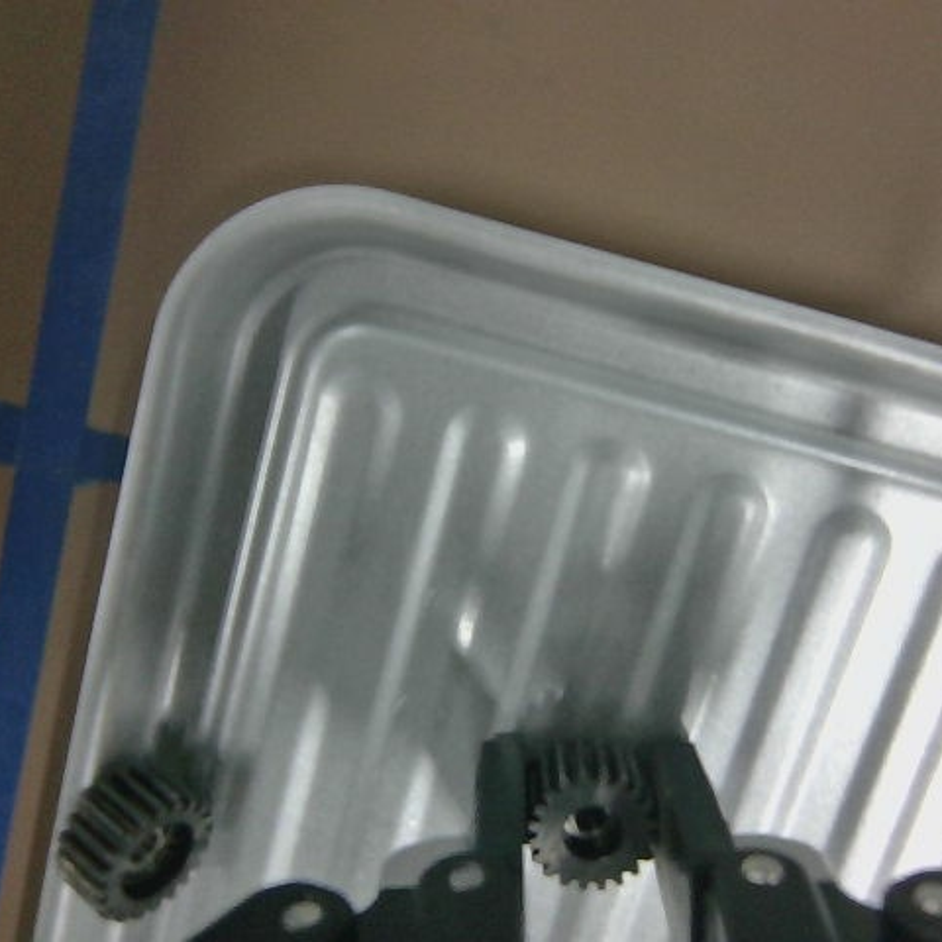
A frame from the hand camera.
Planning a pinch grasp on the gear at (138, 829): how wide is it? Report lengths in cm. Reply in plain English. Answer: Approximately 2.0 centimeters.
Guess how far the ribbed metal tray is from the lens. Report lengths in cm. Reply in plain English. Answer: It's 14.6 centimeters away.
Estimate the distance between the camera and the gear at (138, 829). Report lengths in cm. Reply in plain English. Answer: 14.1 centimeters from the camera.
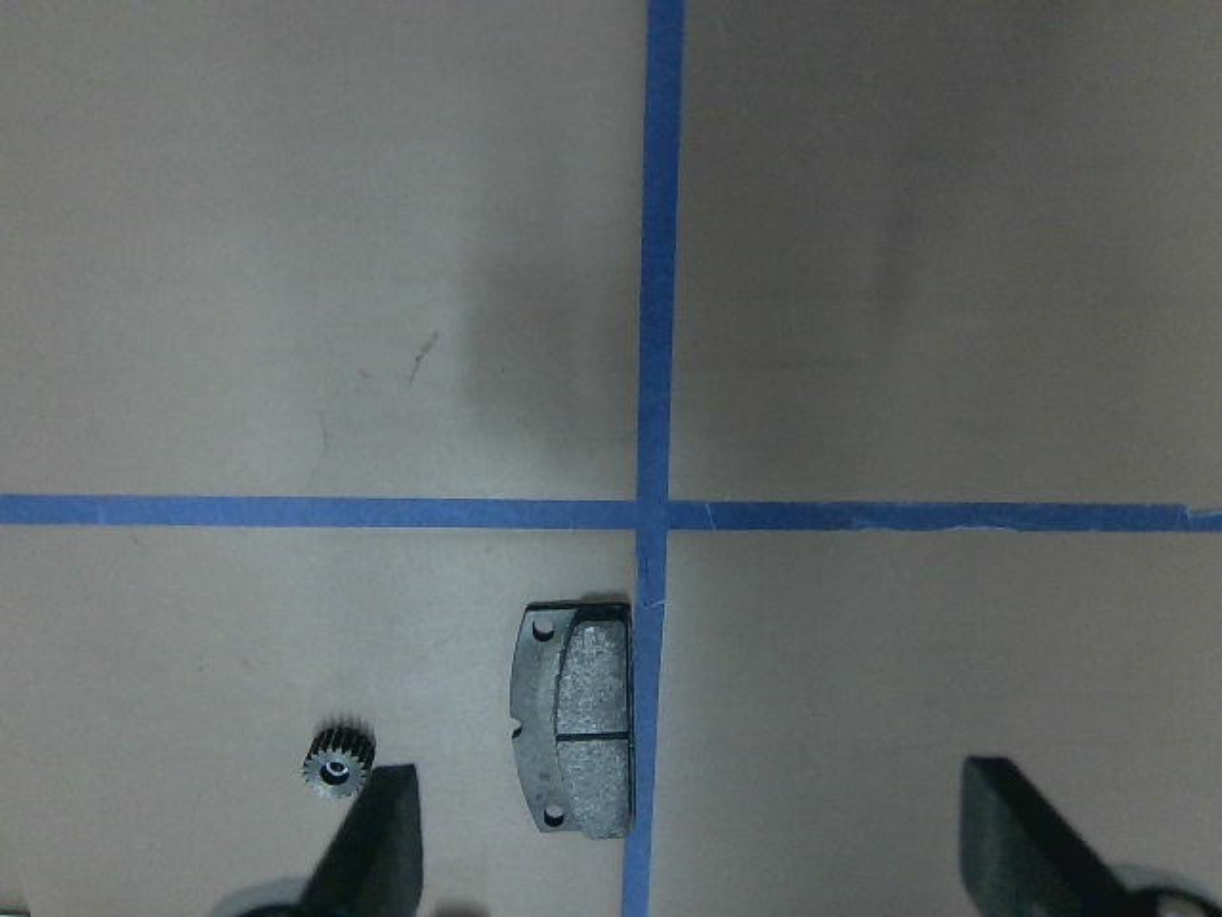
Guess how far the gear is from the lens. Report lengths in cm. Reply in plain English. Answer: It's 30.4 centimeters away.
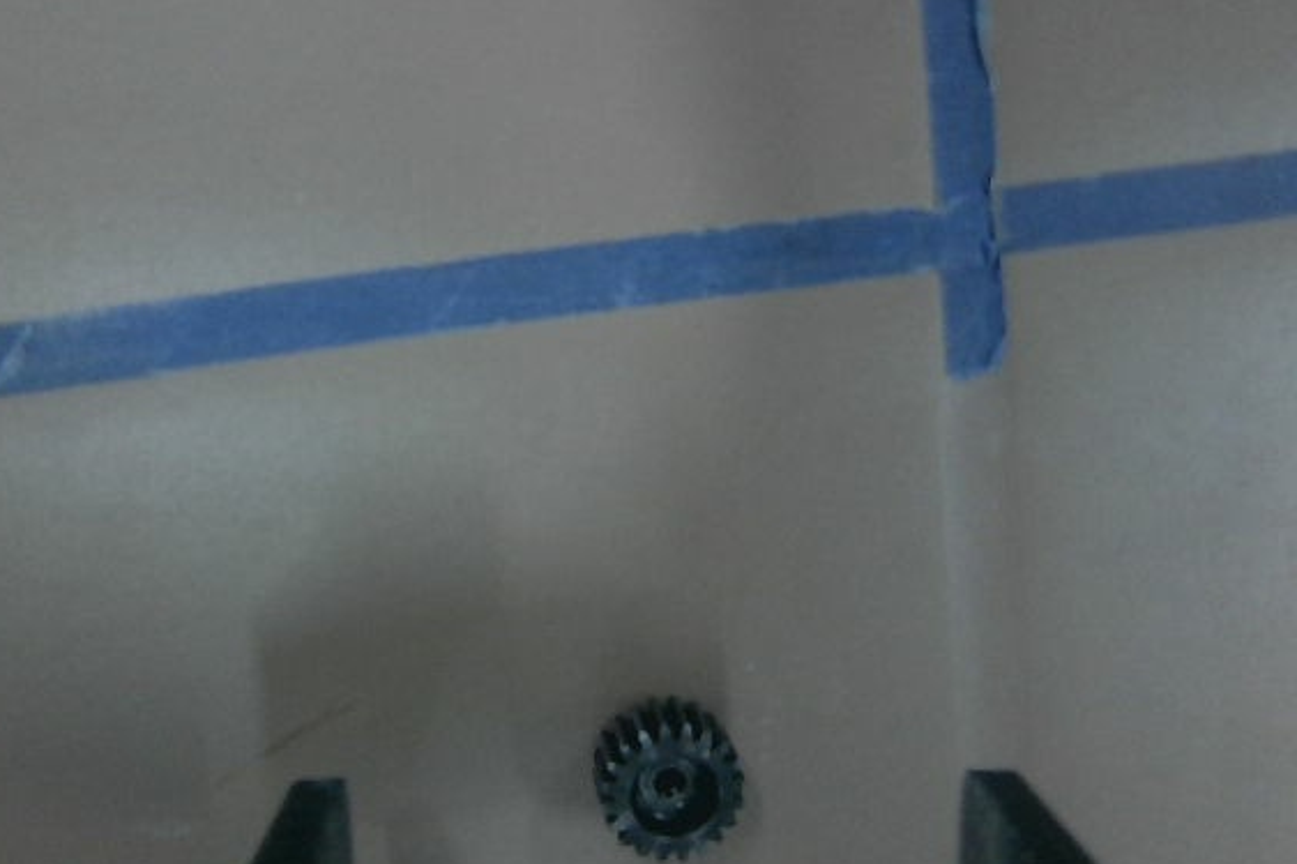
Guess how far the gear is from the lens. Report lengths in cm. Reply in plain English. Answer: It's 16.4 centimeters away.
